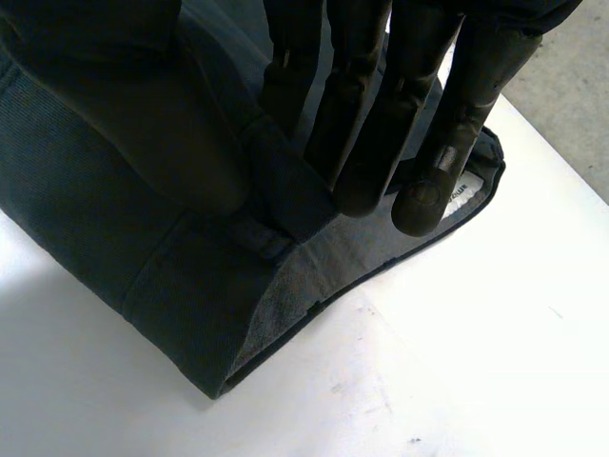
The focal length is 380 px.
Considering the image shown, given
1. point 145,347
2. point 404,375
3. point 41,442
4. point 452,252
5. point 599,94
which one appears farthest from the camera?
point 599,94

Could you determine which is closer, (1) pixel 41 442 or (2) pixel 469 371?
(1) pixel 41 442

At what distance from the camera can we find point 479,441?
0.616 feet

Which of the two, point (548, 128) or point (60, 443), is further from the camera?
point (548, 128)

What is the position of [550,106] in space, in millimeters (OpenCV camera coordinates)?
(379, -181, 564)

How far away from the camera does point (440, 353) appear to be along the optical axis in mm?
205

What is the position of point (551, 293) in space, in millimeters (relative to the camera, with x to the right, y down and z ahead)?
(205, 56, 304)

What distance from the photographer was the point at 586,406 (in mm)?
247

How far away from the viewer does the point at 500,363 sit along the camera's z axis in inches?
8.90

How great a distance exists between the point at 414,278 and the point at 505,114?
0.425 m

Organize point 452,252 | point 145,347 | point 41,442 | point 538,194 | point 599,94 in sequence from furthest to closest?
point 599,94, point 538,194, point 452,252, point 145,347, point 41,442

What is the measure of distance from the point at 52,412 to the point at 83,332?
0.025 m

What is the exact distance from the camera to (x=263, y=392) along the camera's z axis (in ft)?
0.482

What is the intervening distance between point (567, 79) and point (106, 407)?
674 mm

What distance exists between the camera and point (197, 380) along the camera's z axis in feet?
0.429

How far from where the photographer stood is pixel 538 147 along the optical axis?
53.3cm

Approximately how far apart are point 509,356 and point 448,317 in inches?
2.00

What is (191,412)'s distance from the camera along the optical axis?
0.433 feet

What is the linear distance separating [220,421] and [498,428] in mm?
153

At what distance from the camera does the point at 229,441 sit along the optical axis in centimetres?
13.3

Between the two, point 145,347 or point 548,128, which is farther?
point 548,128

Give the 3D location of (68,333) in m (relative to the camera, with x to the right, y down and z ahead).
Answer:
(-0.079, 0.037, 0.125)

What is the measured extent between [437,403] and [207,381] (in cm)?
12.1
